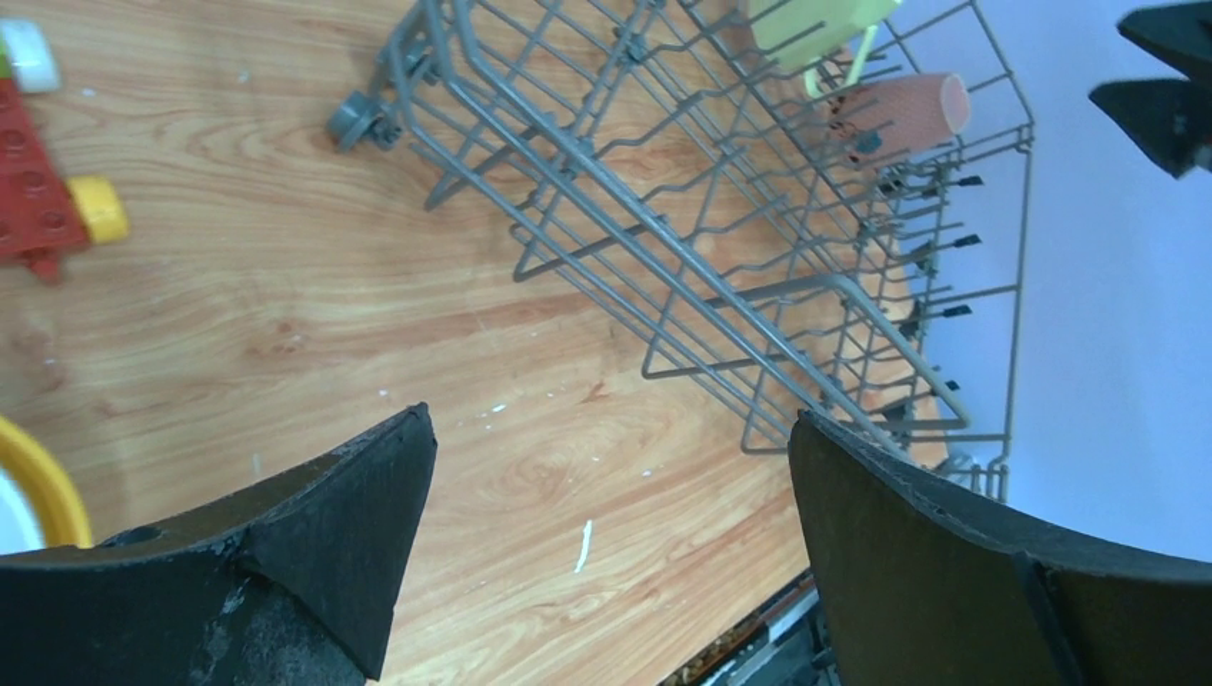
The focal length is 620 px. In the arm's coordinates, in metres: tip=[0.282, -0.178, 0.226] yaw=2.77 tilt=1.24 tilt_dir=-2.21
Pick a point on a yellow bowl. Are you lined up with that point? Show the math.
Yellow bowl: pixel (32, 468)
Going straight down, the gripper lands at: (351, 465)
Error right in the image ≈ -0.114 m
Error up in the image ≈ -0.011 m
Image right, in the arm's axes = (cos(yaw), sin(yaw)) = (cos(2.77), sin(2.77)) = (-0.932, 0.363)
Image up, in the arm's axes = (-sin(yaw), cos(yaw)) = (-0.363, -0.932)
Move = error right * image right + error up * image up = -0.114 * (-0.932, 0.363) + (-0.011) * (-0.363, -0.932) = (0.110, -0.031) m
Target = tip + move = (0.282, -0.178) + (0.110, -0.031) = (0.392, -0.209) m
Distance to move = sqrt(0.110^2 + (-0.031)^2) = 0.114 m
Lined up (within 0.02 m)? 0.114 >= 0.02, so no
